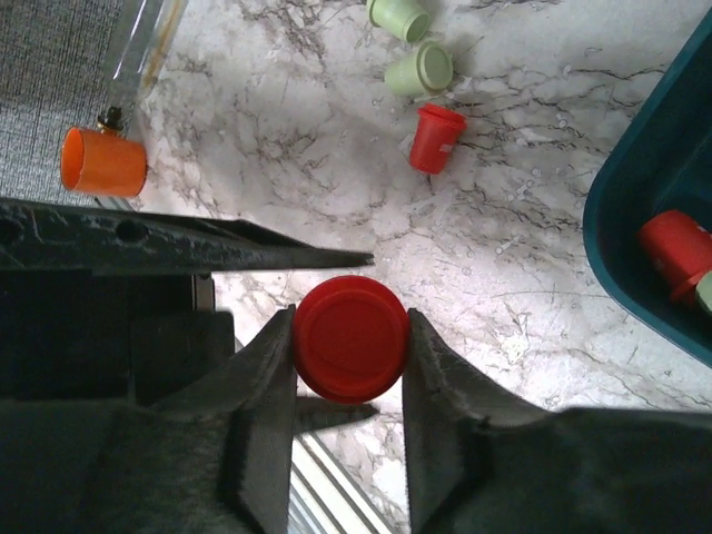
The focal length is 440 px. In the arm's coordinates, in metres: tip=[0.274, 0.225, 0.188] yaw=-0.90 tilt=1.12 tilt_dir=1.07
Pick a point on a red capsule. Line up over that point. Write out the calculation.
Red capsule: pixel (350, 332)
Going straight down, the gripper lands at: (519, 317)
Gap right in the image ≈ 0.019 m, ignoring height (the point only appears left of the landing spot because of the viewpoint)
Gap up in the image ≈ -0.002 m
Image right, in the arm's axes = (cos(yaw), sin(yaw)) = (cos(-0.90), sin(-0.90)) = (0.622, -0.783)
Image up, in the arm's axes = (-sin(yaw), cos(yaw)) = (0.783, 0.622)
Move = gap right × image right + gap up × image up = 0.019 × (0.622, -0.783) + (-0.002) × (0.783, 0.622) = (0.010, -0.016) m
Target = tip + move = (0.274, 0.225) + (0.010, -0.016) = (0.284, 0.209) m
Length of the move = √(0.010² + (-0.016)²) = 0.019 m
Lined up to begin with (within 0.02 m)? 0.019 < 0.02, so yes
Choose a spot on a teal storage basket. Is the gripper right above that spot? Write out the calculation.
Teal storage basket: pixel (668, 200)
Going straight down, the gripper lands at: (519, 317)
Gap right in the image ≈ 0.084 m
Gap up in the image ≈ 0.062 m
Image right, in the arm's axes = (cos(yaw), sin(yaw)) = (cos(-0.90), sin(-0.90)) = (0.622, -0.783)
Image up, in the arm's axes = (-sin(yaw), cos(yaw)) = (0.783, 0.622)
Move = gap right × image right + gap up × image up = 0.084 × (0.622, -0.783) + 0.062 × (0.783, 0.622) = (0.101, -0.027) m
Target = tip + move = (0.274, 0.225) + (0.101, -0.027) = (0.375, 0.198) m
Length of the move = √(0.101² + (-0.027)²) = 0.105 m
Lined up (within 0.02 m)? 0.105 ≥ 0.02, so no
